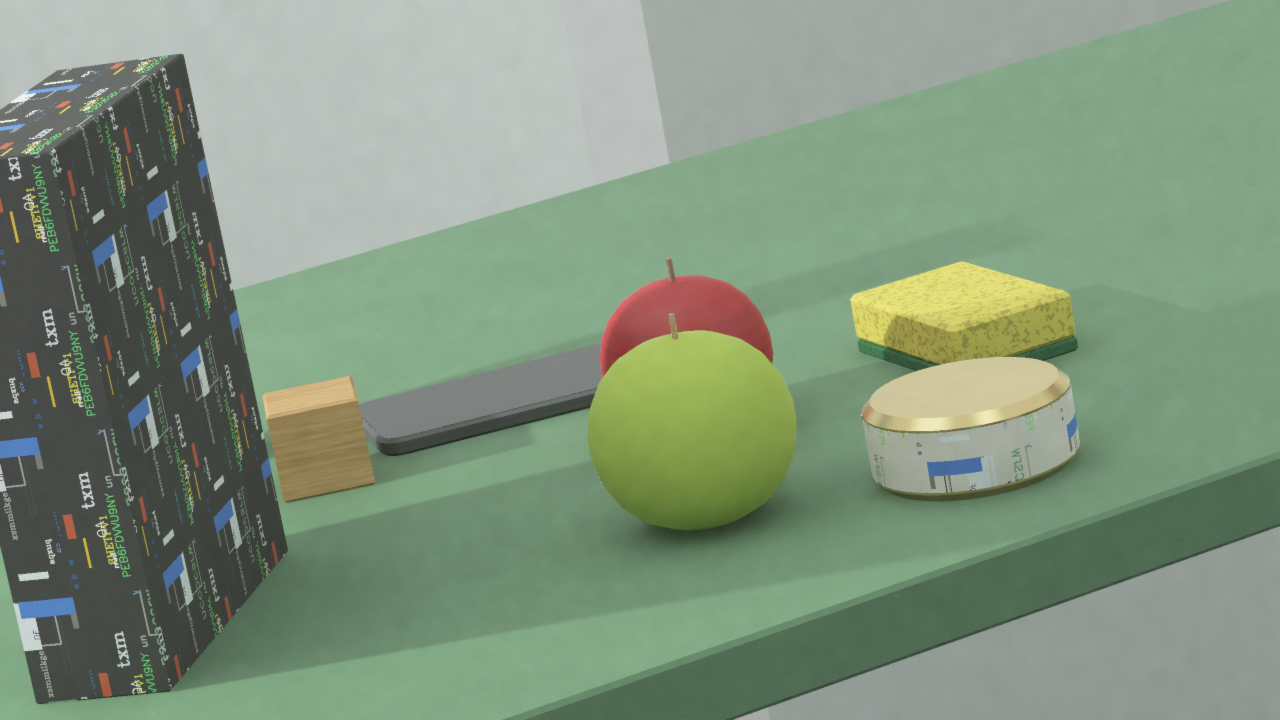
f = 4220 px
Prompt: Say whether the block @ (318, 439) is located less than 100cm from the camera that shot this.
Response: no

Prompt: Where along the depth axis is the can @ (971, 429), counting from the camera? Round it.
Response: 166cm

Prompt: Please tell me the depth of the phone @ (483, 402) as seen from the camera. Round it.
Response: 191cm

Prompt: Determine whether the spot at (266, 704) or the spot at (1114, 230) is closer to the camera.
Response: the spot at (266, 704)

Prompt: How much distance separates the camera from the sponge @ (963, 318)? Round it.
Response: 183cm

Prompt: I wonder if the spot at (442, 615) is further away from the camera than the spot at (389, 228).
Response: no

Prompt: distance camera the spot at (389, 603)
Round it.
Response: 168cm

